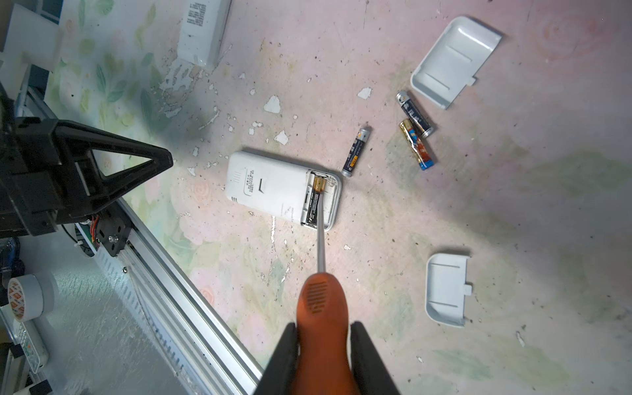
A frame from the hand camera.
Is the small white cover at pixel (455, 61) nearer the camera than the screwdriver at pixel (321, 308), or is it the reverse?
the screwdriver
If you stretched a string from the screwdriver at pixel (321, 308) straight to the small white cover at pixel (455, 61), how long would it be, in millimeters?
~199 mm
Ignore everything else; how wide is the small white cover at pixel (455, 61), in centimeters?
~3.9 cm
